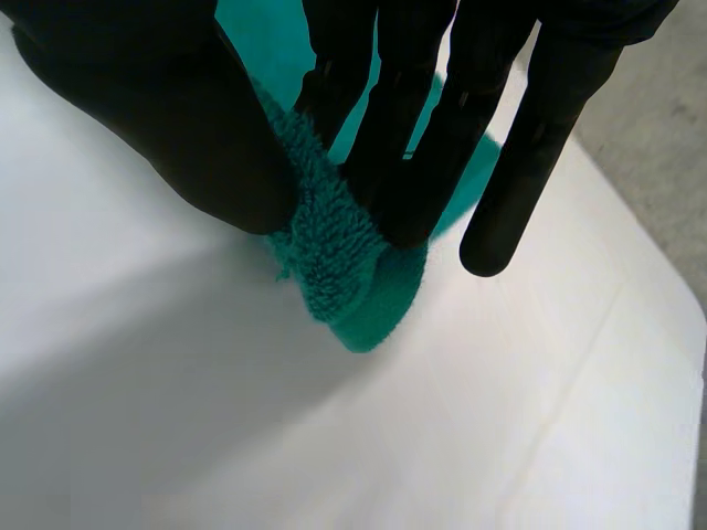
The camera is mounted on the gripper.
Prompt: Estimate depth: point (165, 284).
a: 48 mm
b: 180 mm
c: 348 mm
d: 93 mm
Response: b

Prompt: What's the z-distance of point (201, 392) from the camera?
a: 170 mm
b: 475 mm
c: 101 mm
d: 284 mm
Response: a

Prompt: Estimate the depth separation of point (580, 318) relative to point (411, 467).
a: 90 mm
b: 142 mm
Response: b

